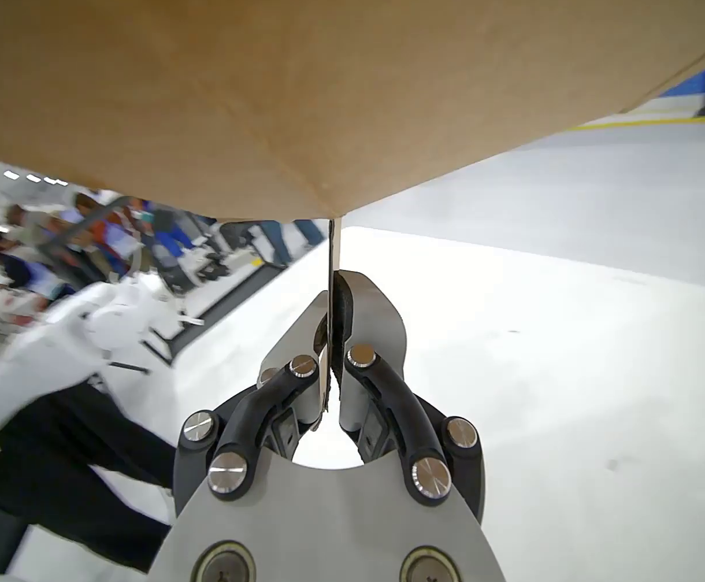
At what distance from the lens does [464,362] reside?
345mm

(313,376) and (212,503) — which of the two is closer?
(212,503)

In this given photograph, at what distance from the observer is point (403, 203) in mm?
2609

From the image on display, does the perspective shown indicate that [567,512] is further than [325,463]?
No

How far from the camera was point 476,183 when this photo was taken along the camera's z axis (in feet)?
7.37

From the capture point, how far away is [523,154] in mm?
2262

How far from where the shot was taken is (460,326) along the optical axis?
0.39m

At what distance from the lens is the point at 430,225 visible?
2109 millimetres

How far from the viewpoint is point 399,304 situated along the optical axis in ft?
1.55

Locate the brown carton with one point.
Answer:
[303,91]

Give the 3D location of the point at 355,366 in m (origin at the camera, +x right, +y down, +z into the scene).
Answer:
(0.000, 0.024, 0.086)

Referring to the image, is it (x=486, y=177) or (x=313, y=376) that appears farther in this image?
(x=486, y=177)

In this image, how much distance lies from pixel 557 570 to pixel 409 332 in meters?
0.28

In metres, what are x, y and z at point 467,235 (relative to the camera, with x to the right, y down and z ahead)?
(0.715, -0.343, 1.794)

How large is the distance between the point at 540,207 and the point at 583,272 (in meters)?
1.62

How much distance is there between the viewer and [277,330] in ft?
1.88

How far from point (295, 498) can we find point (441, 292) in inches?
16.71

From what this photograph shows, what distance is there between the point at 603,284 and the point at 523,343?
130 millimetres
